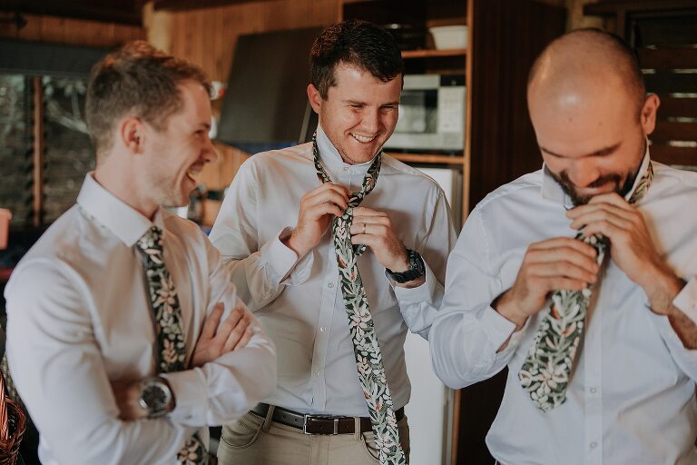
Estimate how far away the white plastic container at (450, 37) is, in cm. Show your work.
Opposite edges: (429, 32), (467, 30)
Actual size ≈ 16.9 cm
Apparent size = √((467 - 429)² + (32 - 30)²) = 38 px
Focal length ≈ 800 px
Depth = focal length × actual size / apparent size = 800 × 16.9 / 38 = 355.8 cm
